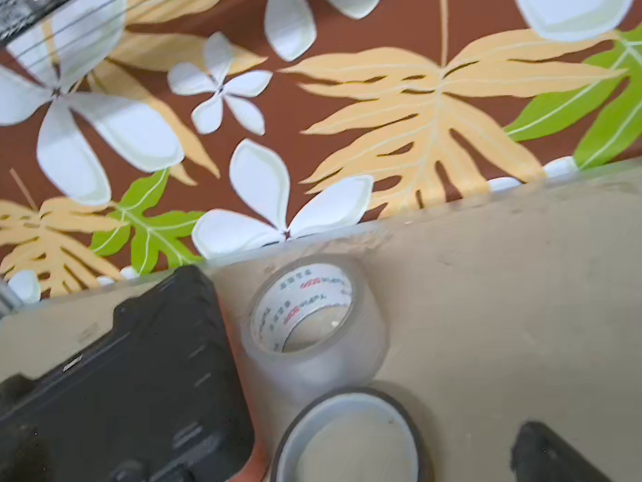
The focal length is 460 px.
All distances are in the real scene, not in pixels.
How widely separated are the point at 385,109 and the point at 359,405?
228 millimetres

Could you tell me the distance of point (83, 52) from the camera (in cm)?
41.1

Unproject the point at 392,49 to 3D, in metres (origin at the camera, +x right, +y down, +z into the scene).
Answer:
(0.057, -0.146, 0.371)

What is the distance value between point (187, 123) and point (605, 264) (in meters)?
0.36

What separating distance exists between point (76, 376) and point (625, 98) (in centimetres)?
47.0

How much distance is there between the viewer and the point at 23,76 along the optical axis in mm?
436

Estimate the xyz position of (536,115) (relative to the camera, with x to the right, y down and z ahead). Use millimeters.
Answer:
(174, -98, 389)

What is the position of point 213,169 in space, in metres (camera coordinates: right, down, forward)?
(-0.114, -0.071, 0.476)

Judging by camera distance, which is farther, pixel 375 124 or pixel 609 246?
pixel 375 124

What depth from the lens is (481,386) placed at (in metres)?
0.29

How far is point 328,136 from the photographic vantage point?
0.43 m

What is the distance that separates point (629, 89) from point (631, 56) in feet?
0.08

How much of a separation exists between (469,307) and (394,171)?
0.502ft

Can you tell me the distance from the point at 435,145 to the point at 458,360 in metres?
0.18

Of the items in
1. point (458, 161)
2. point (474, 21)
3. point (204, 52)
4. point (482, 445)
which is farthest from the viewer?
point (458, 161)

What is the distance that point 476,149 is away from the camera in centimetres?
41.7

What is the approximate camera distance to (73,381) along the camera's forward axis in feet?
1.18

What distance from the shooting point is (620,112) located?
37.8 centimetres

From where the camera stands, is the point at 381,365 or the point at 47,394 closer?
the point at 381,365

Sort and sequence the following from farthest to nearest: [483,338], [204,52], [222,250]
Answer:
[222,250], [204,52], [483,338]

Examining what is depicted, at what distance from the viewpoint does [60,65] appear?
423mm

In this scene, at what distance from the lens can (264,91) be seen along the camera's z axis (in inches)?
16.13

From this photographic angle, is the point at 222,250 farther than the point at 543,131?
Yes
